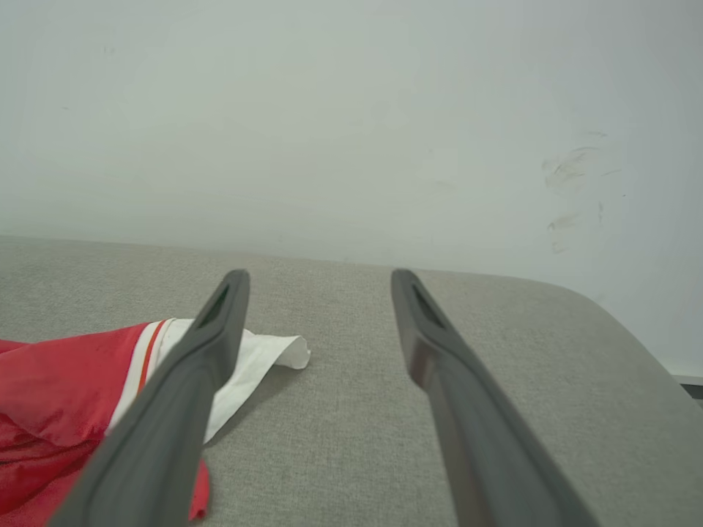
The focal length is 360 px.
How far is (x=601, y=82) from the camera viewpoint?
51.4cm

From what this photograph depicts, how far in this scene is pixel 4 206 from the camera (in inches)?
25.25

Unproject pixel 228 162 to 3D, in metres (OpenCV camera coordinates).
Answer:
(-0.208, -0.171, 0.584)

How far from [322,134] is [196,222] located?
0.28 meters

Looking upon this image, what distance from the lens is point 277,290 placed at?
38.9 centimetres

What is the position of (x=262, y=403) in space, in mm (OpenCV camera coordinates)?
(-66, 104, 259)

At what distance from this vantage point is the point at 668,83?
20.14 inches

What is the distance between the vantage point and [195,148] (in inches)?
22.60

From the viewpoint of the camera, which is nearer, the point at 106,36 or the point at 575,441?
the point at 575,441

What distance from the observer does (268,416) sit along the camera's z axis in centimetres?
25.0

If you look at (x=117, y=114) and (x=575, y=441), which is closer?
(x=575, y=441)

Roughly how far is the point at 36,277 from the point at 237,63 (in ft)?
1.30

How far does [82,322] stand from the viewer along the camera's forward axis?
30.9 centimetres

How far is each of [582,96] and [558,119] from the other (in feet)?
0.14

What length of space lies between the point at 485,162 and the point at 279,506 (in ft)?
1.75

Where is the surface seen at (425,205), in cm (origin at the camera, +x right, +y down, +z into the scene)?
(12.0, -9.7, 60.7)

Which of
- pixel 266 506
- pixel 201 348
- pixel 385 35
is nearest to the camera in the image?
pixel 201 348

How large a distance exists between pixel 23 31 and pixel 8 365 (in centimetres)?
61.6

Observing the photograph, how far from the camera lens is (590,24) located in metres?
0.48

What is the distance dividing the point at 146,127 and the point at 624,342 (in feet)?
2.36

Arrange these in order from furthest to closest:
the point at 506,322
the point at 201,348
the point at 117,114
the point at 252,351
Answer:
the point at 117,114, the point at 506,322, the point at 252,351, the point at 201,348

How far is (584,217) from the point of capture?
0.61 metres

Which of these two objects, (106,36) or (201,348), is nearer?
(201,348)
